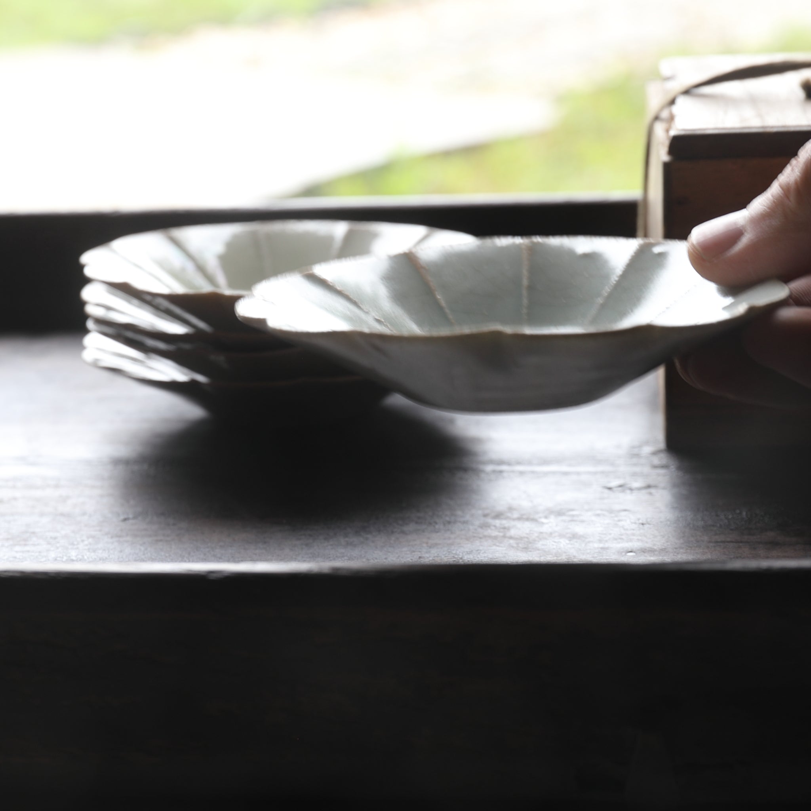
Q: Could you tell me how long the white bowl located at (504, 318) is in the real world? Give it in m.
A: 0.143
